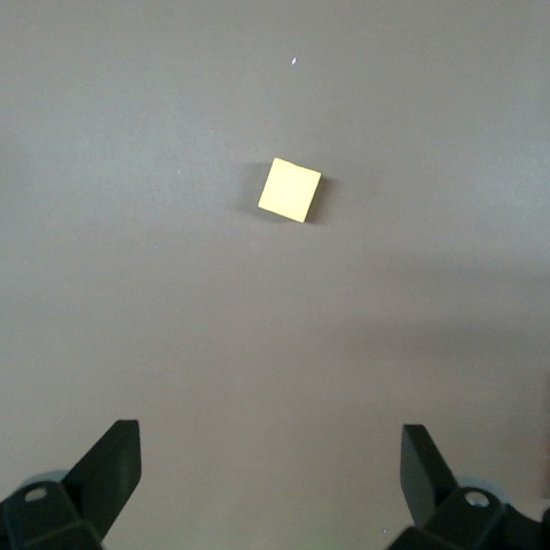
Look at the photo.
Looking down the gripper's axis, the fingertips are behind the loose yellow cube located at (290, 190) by 15.2 in.
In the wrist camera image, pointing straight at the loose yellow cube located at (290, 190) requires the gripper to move up.
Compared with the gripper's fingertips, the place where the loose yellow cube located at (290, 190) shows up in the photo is higher.
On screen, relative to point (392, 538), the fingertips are higher.
